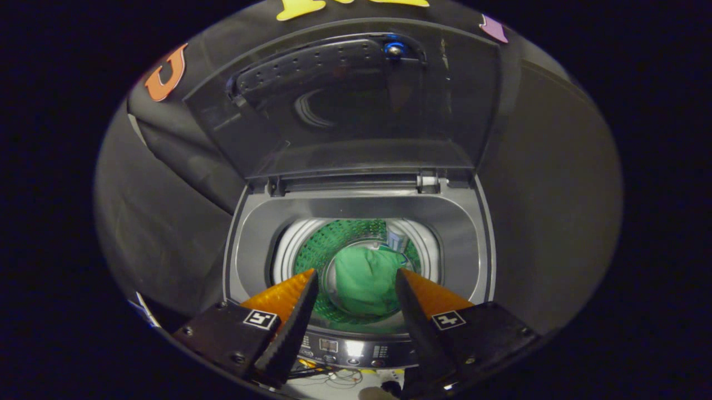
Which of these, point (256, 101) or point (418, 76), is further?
point (256, 101)

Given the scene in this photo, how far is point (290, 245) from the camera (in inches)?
10.09

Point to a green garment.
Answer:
(364,277)

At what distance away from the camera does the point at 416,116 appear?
0.548 feet

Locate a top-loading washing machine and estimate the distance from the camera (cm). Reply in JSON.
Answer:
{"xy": [250, 244], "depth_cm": 23.1}

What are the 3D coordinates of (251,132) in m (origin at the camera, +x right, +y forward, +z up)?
(-0.140, 0.180, 0.101)

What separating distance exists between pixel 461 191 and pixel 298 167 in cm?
22.8

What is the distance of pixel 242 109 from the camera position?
147 mm

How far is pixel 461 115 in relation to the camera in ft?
0.503

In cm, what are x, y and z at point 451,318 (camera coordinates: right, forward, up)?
(4.5, 6.1, -6.7)

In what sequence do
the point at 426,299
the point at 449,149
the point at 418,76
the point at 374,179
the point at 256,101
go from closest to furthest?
the point at 426,299 < the point at 418,76 < the point at 256,101 < the point at 449,149 < the point at 374,179

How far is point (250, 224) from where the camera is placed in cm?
23.6

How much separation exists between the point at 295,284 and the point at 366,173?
178mm

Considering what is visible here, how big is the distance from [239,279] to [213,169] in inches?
27.61

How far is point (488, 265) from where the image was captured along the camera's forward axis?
157mm

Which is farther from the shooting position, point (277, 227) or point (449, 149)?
point (277, 227)

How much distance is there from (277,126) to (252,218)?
15.8 cm

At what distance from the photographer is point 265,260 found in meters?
0.240

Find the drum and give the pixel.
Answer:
[317,250]

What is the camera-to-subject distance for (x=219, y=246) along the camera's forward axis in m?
0.785
